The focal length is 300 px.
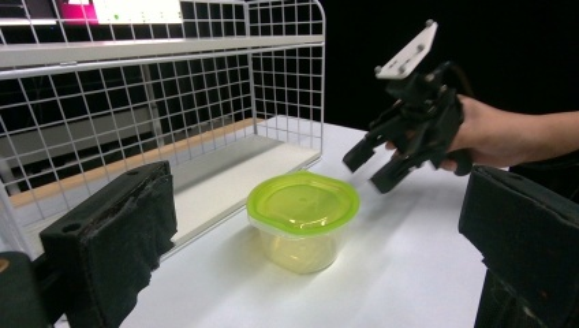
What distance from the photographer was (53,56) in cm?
18.9

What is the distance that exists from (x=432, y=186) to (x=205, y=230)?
31.8 cm

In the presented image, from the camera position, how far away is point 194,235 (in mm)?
325

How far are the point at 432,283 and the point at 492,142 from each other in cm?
18.0

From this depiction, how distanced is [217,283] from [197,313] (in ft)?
0.108

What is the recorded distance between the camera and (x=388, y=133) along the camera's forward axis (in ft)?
1.175

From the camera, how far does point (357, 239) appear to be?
325 mm

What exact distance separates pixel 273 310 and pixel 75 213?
8.48 inches

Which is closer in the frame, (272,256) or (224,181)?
(272,256)

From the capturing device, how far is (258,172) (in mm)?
443

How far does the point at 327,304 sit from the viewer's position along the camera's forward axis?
25.0 cm

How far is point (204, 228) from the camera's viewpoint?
13.17 inches

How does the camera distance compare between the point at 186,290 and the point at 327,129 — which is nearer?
the point at 186,290

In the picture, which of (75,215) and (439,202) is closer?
(75,215)

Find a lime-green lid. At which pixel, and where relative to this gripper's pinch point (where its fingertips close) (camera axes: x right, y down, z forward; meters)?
(303, 211), offset (0.004, 0.036, 0.161)

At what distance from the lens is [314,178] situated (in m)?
0.324

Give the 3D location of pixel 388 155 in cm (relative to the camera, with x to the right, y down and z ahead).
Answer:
(17.6, -1.6, 52.8)

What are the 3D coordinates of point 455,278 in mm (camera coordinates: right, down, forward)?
(153, 105, 272)

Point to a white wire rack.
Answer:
(170, 103)
